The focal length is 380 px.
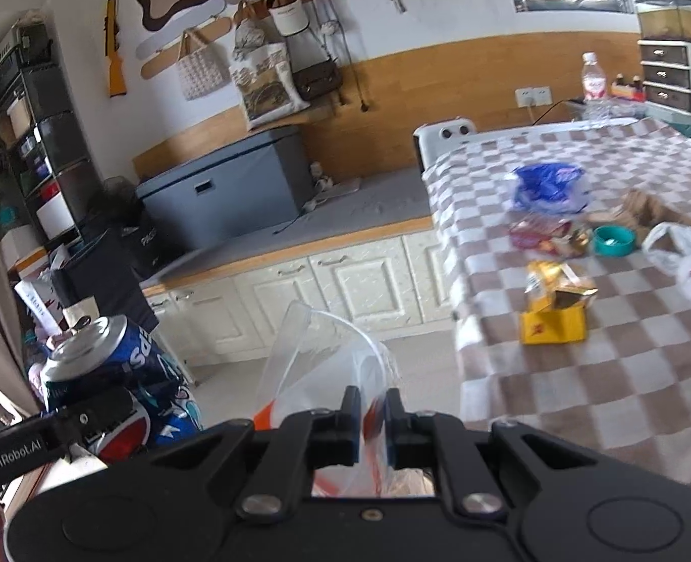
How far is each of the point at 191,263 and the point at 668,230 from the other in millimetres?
1582

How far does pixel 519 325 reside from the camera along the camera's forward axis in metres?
0.30

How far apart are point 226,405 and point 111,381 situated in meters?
1.42

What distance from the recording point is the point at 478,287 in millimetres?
363

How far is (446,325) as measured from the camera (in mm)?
1418

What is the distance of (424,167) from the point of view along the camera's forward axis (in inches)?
50.88

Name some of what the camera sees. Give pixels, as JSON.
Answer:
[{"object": "clear plastic bag", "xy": [327, 357]}]

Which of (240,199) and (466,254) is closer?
(466,254)

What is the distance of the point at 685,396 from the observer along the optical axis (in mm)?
170

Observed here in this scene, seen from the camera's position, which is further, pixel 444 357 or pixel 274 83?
pixel 274 83

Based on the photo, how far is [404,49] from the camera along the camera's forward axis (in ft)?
4.62

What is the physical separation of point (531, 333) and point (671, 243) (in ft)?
0.65

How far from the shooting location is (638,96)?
1.10 meters

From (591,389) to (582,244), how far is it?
20.4cm

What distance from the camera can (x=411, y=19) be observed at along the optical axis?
4.366ft

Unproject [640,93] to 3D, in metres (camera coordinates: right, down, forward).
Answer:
(1.234, -0.844, 1.092)

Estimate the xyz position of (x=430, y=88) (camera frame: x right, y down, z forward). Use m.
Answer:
(0.356, -0.857, 1.476)

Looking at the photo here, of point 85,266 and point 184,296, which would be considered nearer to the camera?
point 85,266
